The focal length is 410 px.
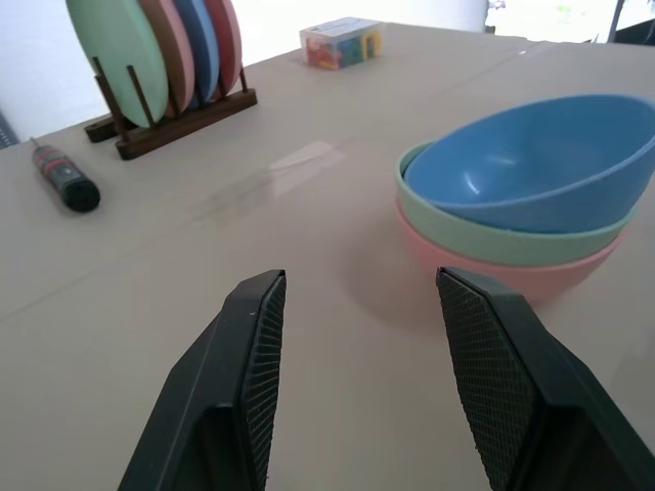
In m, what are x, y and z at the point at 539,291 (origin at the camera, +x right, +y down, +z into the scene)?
(0.114, 0.023, 0.216)

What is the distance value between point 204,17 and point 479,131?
38.0 cm

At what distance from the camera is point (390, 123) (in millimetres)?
491

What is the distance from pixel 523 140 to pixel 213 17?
419mm

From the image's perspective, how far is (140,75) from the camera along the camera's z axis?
1.627 feet

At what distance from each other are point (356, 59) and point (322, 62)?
0.194 feet

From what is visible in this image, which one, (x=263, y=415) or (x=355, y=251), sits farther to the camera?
(x=355, y=251)

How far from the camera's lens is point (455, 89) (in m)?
0.55

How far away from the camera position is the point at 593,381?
62 mm

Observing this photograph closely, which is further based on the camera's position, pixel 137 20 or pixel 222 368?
pixel 137 20

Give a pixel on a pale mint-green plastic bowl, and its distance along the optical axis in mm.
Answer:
(481,236), 204 mm

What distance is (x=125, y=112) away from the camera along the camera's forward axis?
21.65 inches

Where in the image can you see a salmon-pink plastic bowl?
(501, 277)

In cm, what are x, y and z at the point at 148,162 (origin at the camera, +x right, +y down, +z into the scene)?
(-22.1, -10.7, 49.8)

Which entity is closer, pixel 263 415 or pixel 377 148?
pixel 263 415

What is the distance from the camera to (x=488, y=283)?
8.3 cm

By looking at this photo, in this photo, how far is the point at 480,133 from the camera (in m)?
0.28

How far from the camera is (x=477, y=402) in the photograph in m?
0.08

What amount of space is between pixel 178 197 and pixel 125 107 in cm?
22.5
